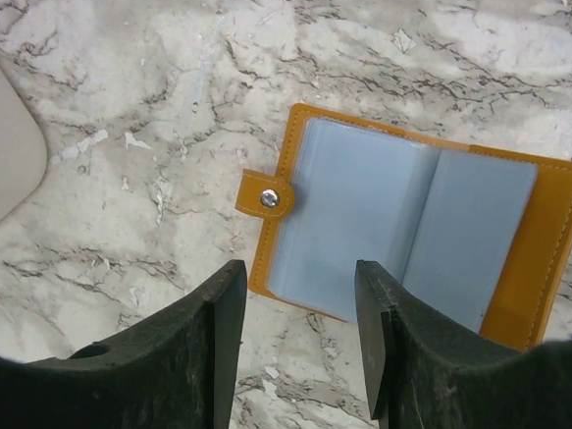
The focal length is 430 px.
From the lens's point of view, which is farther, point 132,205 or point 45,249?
point 45,249

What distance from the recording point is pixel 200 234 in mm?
247

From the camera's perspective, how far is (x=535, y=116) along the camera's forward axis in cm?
18.9

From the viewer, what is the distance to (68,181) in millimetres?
269

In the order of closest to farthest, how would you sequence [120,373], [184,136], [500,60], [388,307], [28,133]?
[120,373] → [388,307] → [500,60] → [184,136] → [28,133]

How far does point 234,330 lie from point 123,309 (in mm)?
167

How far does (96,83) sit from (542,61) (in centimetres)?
23.7

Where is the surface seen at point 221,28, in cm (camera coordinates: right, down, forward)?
(-3.4, -9.8, 22.9)

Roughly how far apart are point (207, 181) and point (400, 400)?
18.3cm

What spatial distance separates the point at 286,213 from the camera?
0.206 meters

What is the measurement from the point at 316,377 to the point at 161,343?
17.7cm

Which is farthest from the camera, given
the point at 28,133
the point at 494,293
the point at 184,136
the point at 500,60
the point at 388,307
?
the point at 28,133

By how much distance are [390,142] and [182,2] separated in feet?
0.449

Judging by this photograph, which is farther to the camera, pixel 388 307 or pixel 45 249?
pixel 45 249

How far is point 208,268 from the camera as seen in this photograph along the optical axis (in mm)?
248

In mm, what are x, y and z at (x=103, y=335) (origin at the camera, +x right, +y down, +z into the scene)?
(-114, 76, 276)

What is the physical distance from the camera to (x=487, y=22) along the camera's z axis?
0.625 ft

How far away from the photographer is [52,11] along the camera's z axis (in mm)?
257

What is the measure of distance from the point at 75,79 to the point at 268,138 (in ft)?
0.408

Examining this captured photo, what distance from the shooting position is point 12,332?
29.7 cm

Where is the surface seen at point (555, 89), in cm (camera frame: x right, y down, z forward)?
(12.4, -5.8, 18.5)

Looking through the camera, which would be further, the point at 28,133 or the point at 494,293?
the point at 28,133

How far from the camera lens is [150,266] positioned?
259mm
